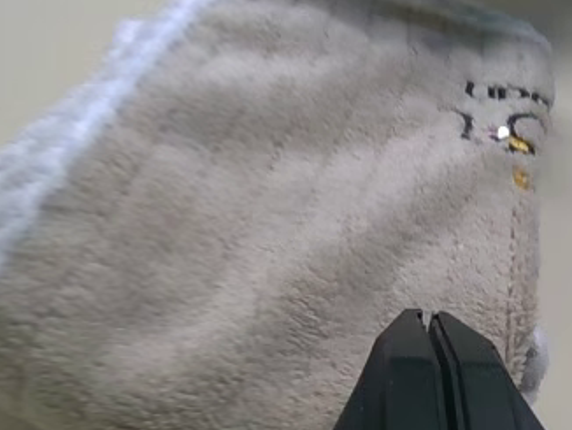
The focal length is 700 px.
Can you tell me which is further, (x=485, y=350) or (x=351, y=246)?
(x=351, y=246)

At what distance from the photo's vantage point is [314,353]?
0.140 meters

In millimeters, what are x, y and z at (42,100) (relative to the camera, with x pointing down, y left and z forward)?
(-36, 78, 242)

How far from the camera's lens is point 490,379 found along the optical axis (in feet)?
0.316

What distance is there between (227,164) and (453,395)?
94mm

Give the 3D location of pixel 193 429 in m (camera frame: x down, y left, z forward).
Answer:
(0.041, 0.018, 0.132)

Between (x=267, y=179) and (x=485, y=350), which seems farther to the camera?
(x=267, y=179)

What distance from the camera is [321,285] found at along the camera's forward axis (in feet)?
0.495

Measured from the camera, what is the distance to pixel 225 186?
16.8 cm

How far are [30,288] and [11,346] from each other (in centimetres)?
1.2

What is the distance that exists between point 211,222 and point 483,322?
65 millimetres

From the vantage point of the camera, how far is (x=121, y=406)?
13.3 cm

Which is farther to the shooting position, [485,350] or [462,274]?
[462,274]

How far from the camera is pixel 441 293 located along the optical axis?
0.153 meters

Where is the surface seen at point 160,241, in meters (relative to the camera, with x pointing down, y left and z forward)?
(0.006, 0.027, 0.153)

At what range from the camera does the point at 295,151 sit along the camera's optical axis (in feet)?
0.594

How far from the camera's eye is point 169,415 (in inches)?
5.22

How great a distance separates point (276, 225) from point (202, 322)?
0.031 metres

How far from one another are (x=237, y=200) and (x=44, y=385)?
0.059 m

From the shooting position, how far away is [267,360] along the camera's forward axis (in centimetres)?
13.9
